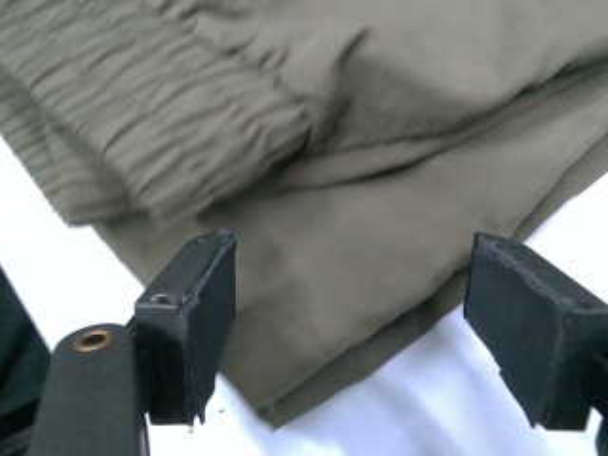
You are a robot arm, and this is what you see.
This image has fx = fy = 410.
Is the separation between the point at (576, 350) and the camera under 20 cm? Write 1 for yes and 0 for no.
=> 1
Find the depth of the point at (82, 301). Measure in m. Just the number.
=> 0.137
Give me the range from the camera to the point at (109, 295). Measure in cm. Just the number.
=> 13.4
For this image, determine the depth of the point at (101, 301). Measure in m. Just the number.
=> 0.132
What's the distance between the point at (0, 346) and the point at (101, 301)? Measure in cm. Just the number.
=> 11.9
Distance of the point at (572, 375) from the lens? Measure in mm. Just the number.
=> 69
